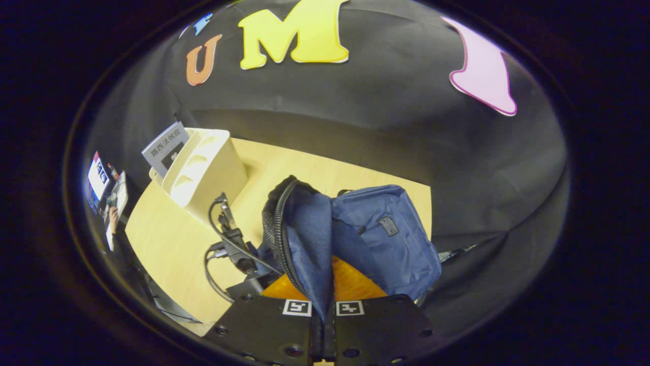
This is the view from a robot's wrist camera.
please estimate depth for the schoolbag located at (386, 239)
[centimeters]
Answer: 31.2
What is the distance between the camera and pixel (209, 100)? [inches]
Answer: 16.5
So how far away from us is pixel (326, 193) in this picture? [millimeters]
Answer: 469
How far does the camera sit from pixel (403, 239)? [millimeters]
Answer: 308
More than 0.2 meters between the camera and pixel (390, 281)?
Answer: yes
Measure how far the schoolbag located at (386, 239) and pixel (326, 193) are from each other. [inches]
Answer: 8.8
